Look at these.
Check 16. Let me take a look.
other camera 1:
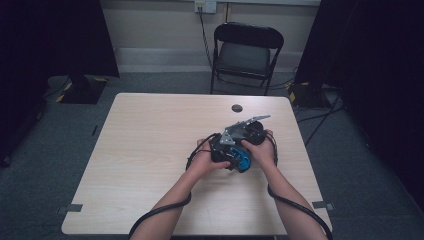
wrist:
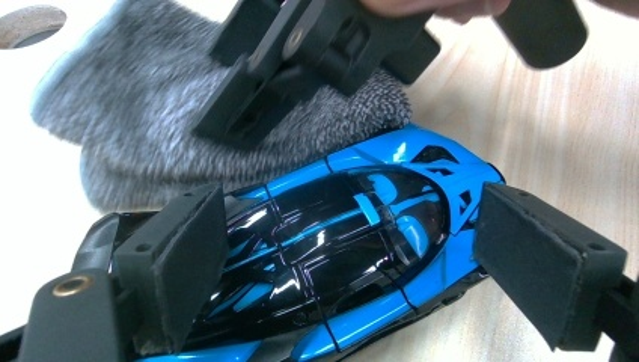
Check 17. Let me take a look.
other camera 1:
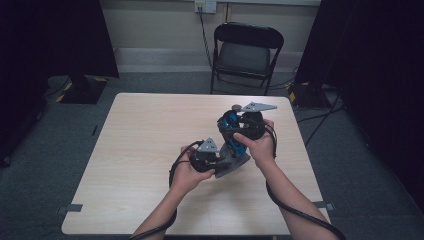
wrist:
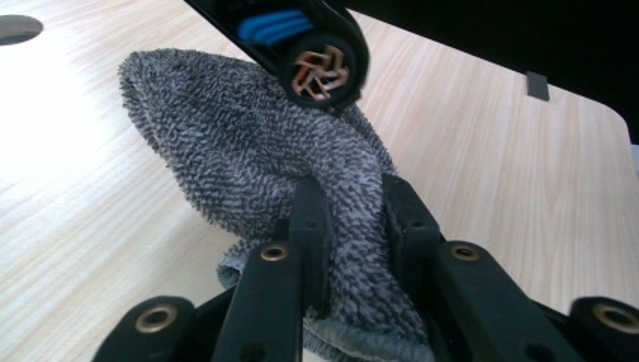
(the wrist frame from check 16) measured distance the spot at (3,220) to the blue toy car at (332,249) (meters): 0.148
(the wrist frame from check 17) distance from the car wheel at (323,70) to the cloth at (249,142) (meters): 0.034
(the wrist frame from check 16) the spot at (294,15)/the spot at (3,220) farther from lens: spot at (3,220)
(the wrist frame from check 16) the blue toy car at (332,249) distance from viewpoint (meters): 0.089
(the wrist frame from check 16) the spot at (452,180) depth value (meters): 0.107
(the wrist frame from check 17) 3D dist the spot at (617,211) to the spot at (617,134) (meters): 0.106
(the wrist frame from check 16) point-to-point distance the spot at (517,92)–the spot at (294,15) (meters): 0.145
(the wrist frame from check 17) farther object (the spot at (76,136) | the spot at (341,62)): spot at (76,136)
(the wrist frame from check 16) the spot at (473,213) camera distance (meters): 0.102
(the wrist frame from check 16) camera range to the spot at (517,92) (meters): 0.177
